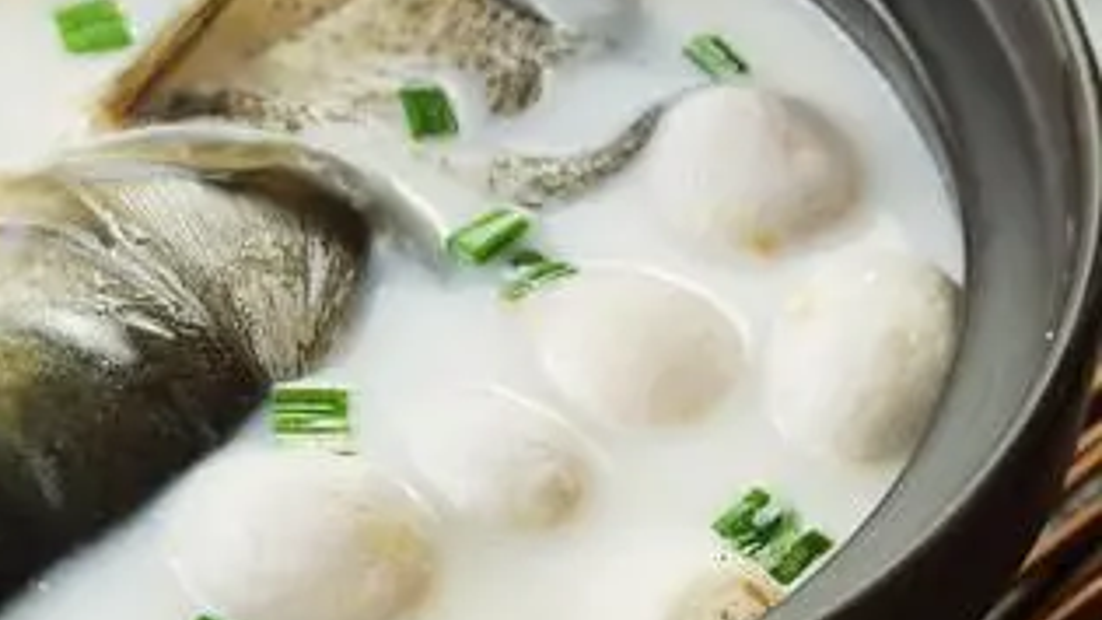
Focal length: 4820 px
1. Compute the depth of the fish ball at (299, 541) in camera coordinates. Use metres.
about 0.716 m
